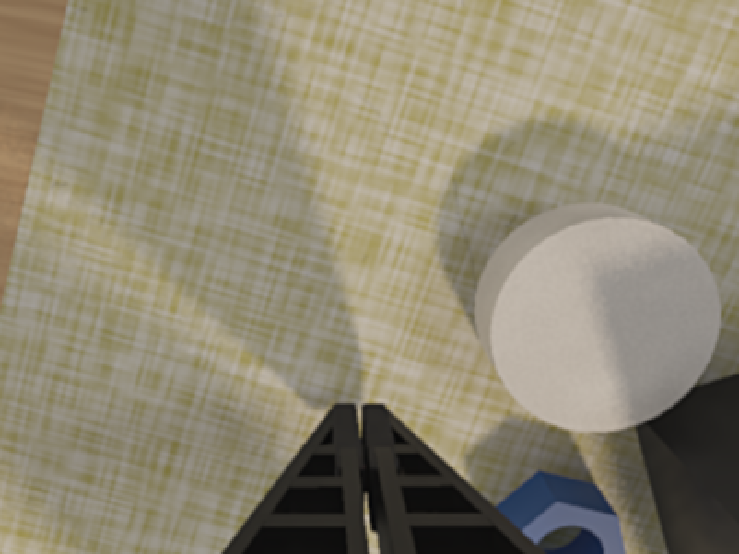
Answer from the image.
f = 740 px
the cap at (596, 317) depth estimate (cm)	15.7
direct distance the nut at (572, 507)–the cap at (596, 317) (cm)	4.6
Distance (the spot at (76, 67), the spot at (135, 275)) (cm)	4.7
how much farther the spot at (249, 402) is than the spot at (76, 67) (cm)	2.5
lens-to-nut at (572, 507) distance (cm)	17.2
